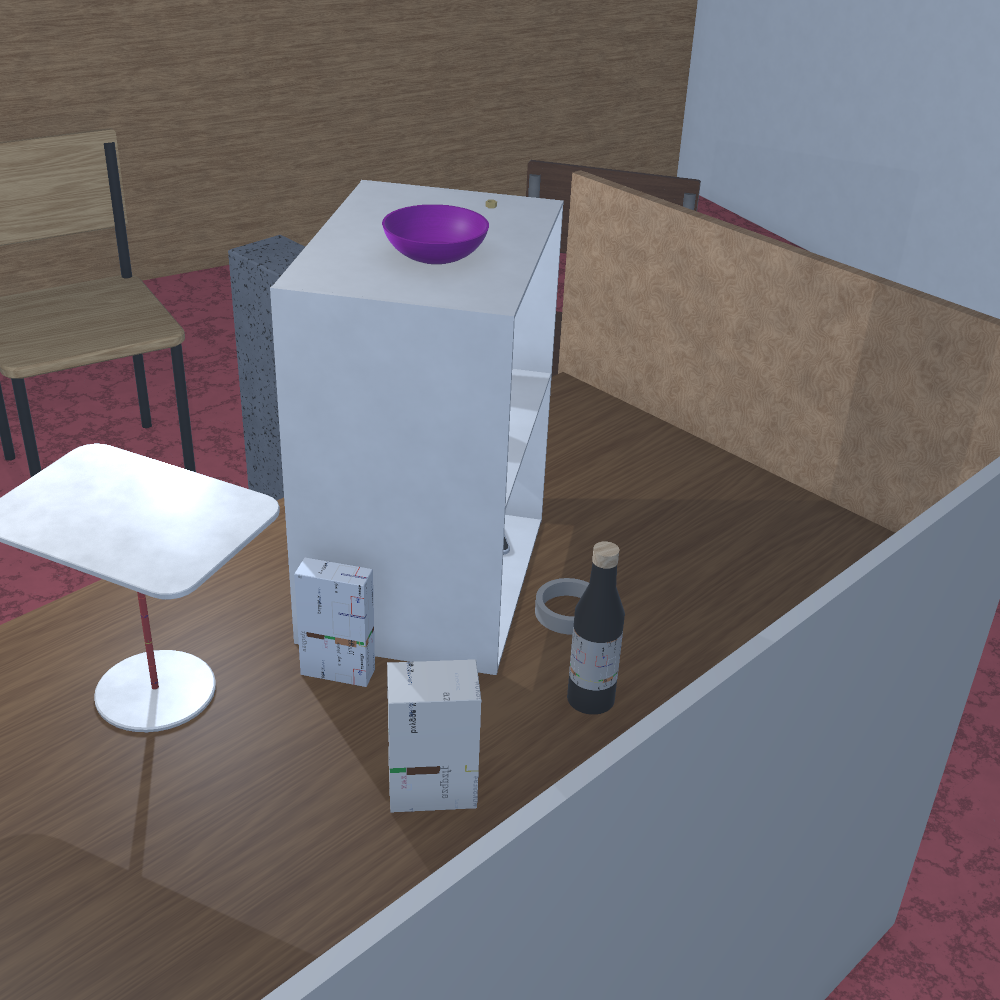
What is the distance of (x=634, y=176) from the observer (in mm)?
3024

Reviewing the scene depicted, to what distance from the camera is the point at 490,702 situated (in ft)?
5.16

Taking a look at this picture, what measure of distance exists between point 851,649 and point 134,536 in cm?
83.2

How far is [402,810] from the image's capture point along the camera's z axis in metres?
1.42

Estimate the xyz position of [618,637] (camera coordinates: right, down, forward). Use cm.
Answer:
(14.2, 16.4, 150.8)

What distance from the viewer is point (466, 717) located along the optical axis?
1.35 metres

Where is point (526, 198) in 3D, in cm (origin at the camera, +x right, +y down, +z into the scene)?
(3.4, -39.1, 163.6)

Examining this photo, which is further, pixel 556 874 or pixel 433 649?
pixel 433 649

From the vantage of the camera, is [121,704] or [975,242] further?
[975,242]

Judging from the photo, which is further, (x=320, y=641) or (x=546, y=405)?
(x=546, y=405)

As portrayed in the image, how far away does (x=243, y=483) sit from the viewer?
3.38 m

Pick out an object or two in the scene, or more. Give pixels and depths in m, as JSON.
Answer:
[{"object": "bottle", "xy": [597, 636], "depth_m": 1.494}]

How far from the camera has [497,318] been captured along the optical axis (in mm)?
1344

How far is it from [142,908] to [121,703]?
0.31 metres

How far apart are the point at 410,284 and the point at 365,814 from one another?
1.947 ft

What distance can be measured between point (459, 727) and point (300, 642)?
306 mm

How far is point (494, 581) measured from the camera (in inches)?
60.44

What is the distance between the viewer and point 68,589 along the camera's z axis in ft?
9.76
